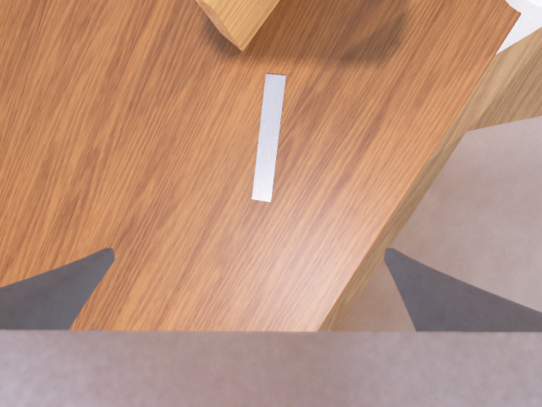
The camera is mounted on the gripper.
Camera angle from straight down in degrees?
11
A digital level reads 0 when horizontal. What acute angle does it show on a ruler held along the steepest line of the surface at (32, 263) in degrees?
0
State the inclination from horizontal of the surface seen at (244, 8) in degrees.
90
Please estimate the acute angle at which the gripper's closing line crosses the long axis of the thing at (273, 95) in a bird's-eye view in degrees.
83
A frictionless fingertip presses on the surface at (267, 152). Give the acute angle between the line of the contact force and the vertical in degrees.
0
